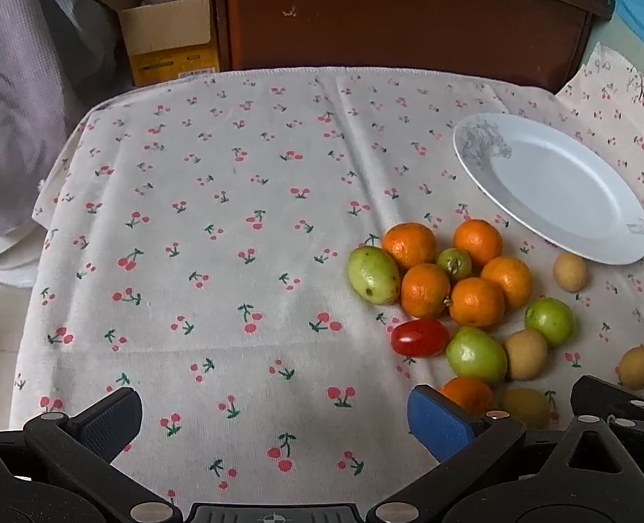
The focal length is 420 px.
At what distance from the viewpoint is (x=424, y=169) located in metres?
0.33

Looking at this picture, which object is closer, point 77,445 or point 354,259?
point 77,445

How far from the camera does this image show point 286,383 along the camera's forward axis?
206 millimetres

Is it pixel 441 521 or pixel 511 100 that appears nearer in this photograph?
pixel 441 521

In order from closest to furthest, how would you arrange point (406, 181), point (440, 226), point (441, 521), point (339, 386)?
point (441, 521) → point (339, 386) → point (440, 226) → point (406, 181)

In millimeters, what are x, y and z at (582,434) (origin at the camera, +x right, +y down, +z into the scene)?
(65, 40, 82)

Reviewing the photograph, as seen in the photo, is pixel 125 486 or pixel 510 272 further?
pixel 510 272

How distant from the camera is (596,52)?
0.40m

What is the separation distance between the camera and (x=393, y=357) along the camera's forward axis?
8.72 inches

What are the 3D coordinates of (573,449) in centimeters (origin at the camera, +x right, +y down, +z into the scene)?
(5.8, 4.0, 7.4)

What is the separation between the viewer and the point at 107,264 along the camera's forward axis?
0.24 meters

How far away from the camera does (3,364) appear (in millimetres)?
513

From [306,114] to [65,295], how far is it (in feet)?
0.85

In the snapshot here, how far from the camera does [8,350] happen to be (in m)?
0.53

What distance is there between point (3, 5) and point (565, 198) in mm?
632

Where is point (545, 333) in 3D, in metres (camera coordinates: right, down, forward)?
(0.132, 0.040, 0.218)

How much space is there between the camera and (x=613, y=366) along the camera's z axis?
22.4 centimetres

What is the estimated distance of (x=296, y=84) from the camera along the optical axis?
406 millimetres

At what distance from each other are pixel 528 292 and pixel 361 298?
0.337 ft

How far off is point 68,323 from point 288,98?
289mm

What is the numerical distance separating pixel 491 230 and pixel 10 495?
26.9 centimetres

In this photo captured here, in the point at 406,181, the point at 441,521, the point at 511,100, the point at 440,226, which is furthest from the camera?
the point at 511,100

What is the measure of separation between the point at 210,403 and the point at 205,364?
0.90 inches
